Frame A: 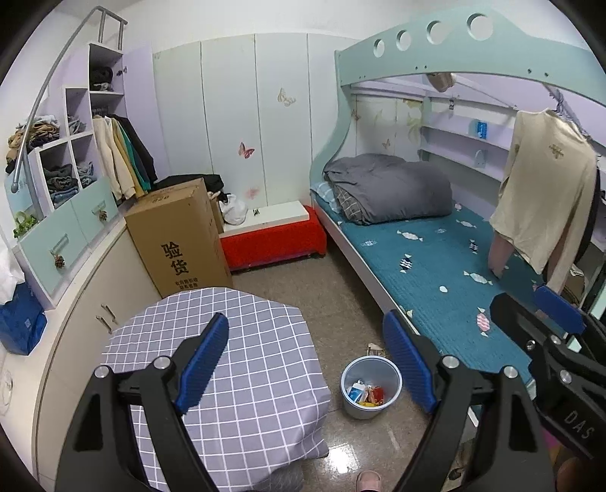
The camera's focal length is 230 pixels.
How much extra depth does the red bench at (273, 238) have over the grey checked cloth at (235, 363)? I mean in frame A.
121.7 cm
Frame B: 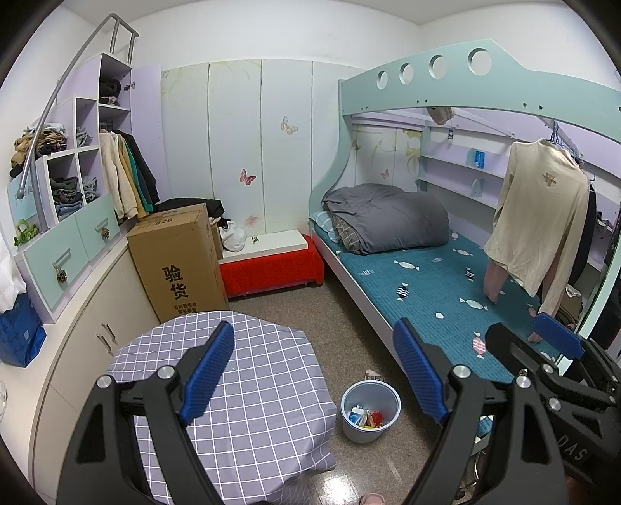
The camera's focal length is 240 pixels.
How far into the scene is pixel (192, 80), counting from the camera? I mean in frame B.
119.3 cm
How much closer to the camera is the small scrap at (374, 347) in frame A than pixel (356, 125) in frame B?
58.0 cm
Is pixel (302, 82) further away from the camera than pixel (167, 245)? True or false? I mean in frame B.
True
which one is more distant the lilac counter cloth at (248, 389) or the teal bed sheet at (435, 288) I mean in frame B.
The teal bed sheet
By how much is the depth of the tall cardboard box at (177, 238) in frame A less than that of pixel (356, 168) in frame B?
81.7 cm
